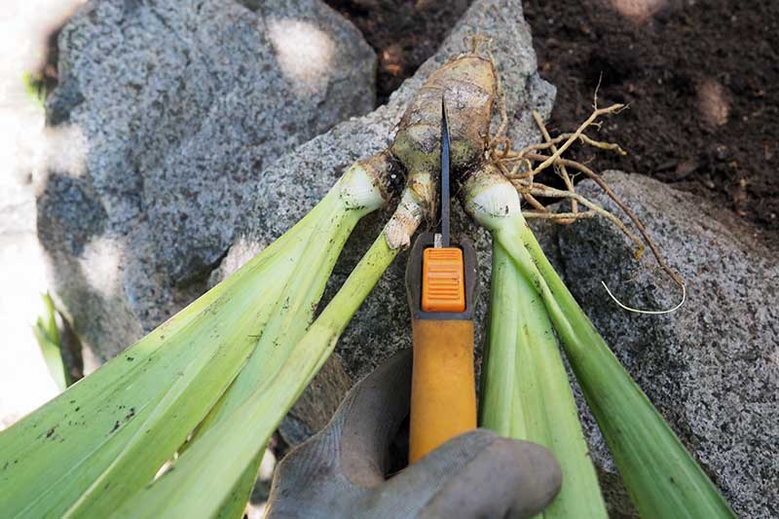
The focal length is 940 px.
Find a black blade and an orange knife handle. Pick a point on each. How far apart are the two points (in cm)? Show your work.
Black blade: pixel (443, 173), depth ≈ 34.2 cm
Orange knife handle: pixel (441, 384), depth ≈ 31.5 cm
Offset across the image ≈ 7.3 cm
Depth offset = 34.2 − 31.5 = 2.7 cm
Straight-line distance = √(offset across the image² + depth offset²) = √(7.3² + 2.7²) = 7.8 cm
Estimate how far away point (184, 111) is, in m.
0.455
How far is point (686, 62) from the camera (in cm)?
44.9
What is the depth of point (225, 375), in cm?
33.0
